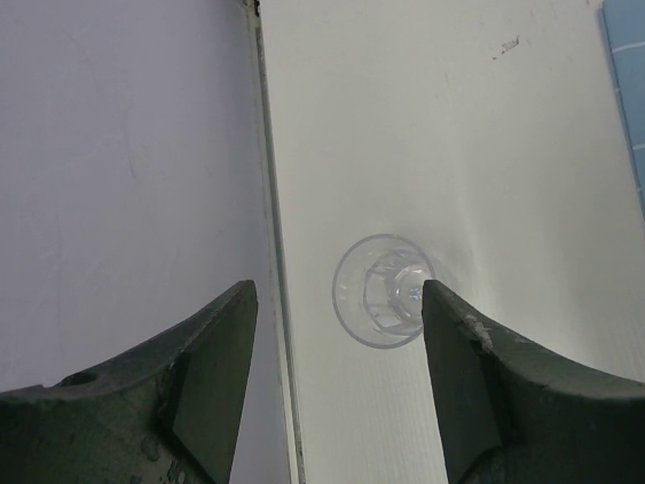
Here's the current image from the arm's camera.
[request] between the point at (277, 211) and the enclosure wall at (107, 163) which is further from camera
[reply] The point at (277, 211)
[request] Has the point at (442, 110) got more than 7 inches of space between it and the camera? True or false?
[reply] True
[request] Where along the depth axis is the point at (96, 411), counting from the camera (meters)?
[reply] 0.054 meters
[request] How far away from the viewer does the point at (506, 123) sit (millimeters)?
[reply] 383 millimeters
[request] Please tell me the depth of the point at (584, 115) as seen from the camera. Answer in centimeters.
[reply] 35.0 centimeters
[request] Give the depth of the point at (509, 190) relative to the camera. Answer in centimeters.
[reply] 37.5 centimeters
